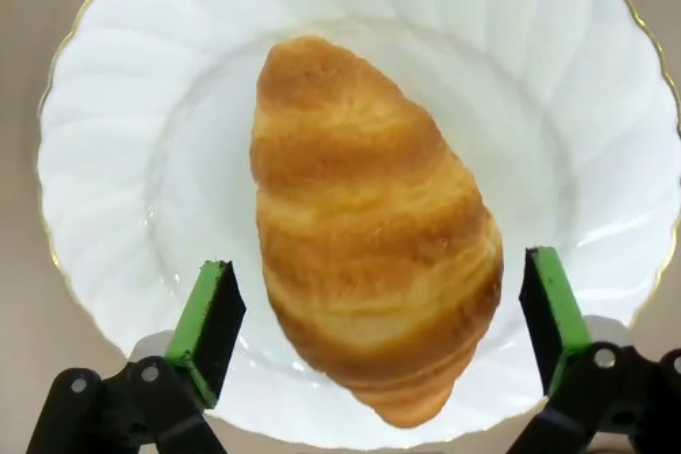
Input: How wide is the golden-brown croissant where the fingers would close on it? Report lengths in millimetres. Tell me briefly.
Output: Somewhere near 64 millimetres.
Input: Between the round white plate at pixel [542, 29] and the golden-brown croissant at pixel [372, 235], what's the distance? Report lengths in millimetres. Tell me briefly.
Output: Around 71 millimetres, point to point.
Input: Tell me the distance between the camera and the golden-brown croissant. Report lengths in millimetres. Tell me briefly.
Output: Depth: 116 millimetres.
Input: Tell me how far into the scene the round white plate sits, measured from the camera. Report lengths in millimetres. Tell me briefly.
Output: Its depth is about 125 millimetres.
